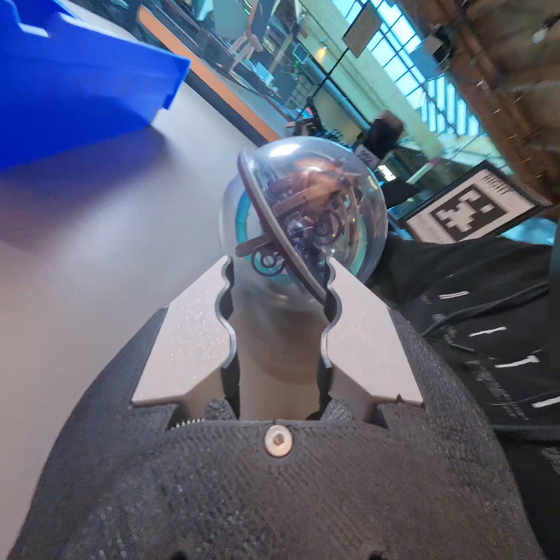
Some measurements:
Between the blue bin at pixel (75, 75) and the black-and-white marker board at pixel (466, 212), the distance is 970 mm.
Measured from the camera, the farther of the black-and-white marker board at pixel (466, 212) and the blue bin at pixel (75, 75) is the black-and-white marker board.
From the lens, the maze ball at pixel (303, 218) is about 151 mm away.
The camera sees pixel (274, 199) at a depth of 149 mm.
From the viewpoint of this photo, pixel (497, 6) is 3209 mm away.
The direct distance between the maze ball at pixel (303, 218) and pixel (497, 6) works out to 5630 mm.
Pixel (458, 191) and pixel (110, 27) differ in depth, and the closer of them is pixel (110, 27).
